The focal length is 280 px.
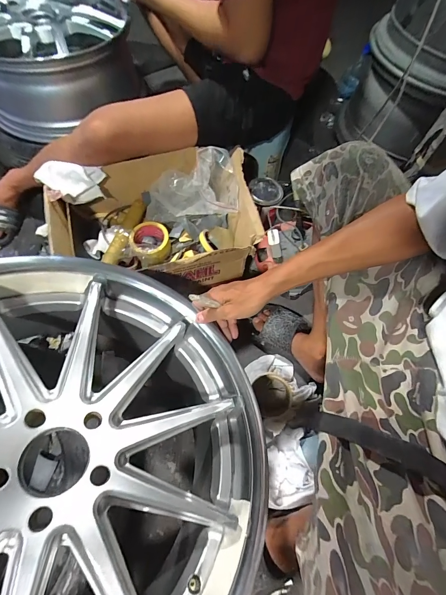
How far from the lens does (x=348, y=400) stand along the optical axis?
0.347 metres

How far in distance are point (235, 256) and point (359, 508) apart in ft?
1.457

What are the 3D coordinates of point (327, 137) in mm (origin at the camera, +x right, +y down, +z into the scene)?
(383, -589, 1042)

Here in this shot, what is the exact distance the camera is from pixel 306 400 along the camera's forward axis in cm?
63.8

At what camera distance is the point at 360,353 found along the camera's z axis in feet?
1.254

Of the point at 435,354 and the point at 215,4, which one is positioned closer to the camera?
the point at 435,354

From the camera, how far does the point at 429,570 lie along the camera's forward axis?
0.825ft

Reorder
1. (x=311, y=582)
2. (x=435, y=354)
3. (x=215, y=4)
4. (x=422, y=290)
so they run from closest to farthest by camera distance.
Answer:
(x=311, y=582), (x=435, y=354), (x=422, y=290), (x=215, y=4)

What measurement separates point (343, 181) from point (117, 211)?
583 millimetres

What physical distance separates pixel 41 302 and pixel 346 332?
46.1 cm

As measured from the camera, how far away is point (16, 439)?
334 millimetres

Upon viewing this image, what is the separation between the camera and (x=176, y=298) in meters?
0.476

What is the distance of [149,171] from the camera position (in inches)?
30.05

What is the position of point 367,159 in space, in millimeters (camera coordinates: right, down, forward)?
(210, -201, 413)

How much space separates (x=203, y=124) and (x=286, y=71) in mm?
206

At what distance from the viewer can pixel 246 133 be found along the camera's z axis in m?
0.710

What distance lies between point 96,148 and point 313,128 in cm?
90.1

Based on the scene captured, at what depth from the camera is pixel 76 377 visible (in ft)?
1.291

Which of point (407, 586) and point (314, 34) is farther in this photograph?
point (314, 34)

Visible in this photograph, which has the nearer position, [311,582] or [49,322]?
[311,582]

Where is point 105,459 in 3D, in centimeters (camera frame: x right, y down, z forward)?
(-14.7, 20.4, 35.6)

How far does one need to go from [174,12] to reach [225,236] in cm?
49.2

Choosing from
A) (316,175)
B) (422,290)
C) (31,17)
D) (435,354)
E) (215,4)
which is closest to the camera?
(435,354)
